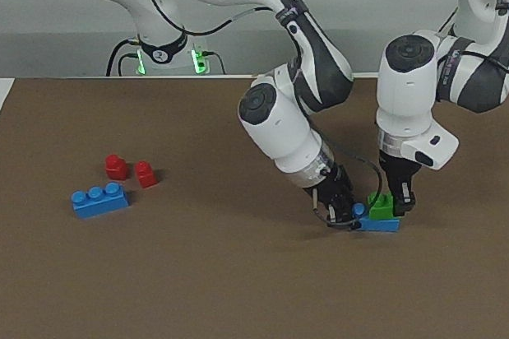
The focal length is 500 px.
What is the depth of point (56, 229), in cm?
98.6
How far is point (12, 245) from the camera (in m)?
0.96
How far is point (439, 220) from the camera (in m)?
1.01
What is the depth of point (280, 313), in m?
0.90
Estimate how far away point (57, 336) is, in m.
0.87
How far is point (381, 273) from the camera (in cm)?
94.4
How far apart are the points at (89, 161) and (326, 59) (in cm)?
59.9
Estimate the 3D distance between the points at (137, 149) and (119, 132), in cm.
7.2
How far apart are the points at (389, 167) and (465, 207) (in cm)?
27.1
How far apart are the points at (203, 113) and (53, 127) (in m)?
0.33
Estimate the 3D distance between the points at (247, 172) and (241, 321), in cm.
32.3
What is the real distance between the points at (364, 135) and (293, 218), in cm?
26.5
